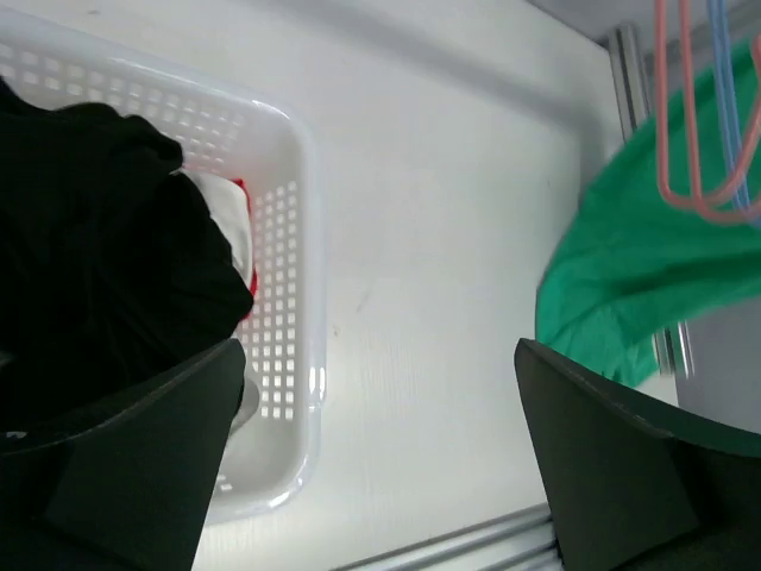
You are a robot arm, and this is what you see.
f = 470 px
> Distance from the end of the fingers to the white cloth at column 226, row 199, please. Use cm.
21.1
> Which way should the end effector shift to line up with the black garment at column 120, row 280, left or right?
left
> How far should the end effector advance along its axis to be level with the black garment at column 120, row 280? Use cm.
6.9
